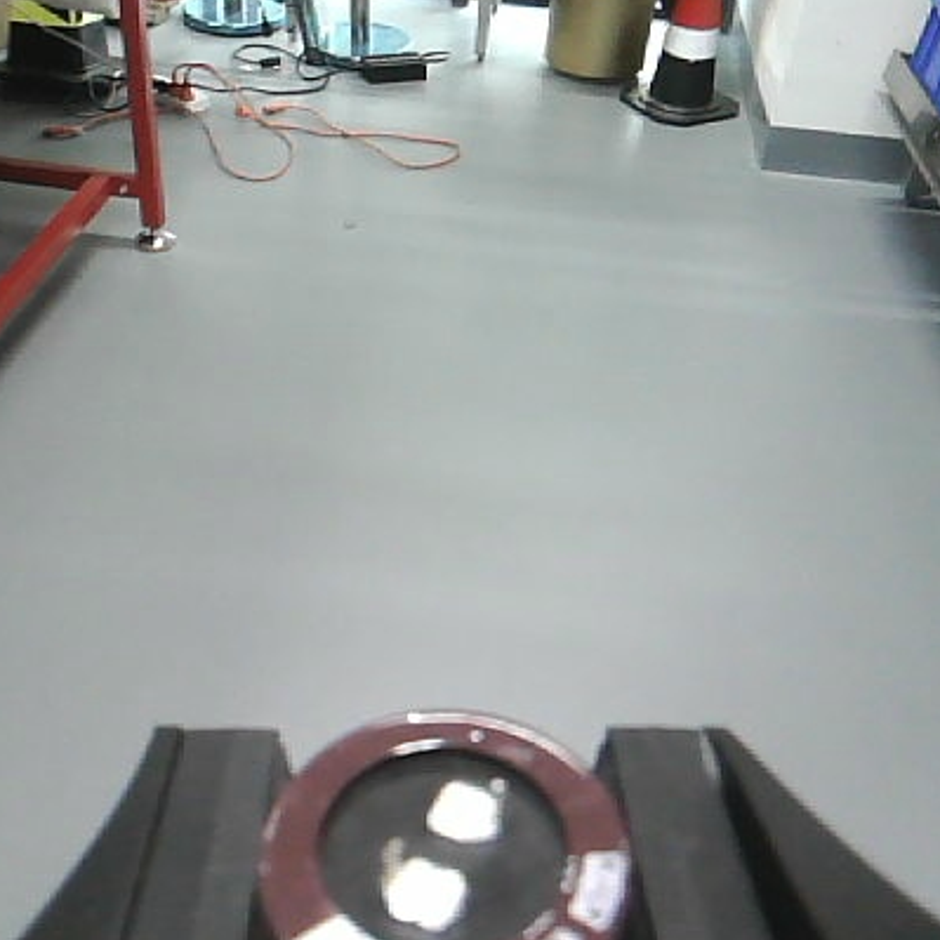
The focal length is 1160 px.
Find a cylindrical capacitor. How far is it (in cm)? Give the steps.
Position in the image: (448, 854)
Edge pixels: (265, 905), (623, 905)
Size in pixels = 623 - 265 = 358 px
Physical size ~ 3.1 cm
Distance from the camera = focal length * physical size / size in pixels = 1160 * 3.1 / 358 = 10.0 cm
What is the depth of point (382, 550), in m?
1.732
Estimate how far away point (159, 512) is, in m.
1.771
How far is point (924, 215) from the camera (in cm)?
280.6
